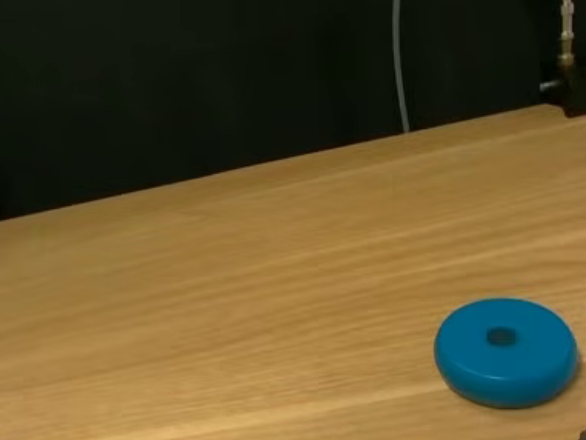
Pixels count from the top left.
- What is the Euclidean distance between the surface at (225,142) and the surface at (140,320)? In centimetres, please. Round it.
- I'd say 34 centimeters.
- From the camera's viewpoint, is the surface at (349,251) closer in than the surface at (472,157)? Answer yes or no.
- yes
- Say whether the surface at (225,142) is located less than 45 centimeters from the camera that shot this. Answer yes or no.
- no
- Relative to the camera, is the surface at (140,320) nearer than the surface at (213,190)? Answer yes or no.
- yes
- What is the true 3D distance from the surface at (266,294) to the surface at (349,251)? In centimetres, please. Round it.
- ~7 centimeters
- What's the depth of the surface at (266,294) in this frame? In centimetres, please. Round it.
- It's about 40 centimeters away.
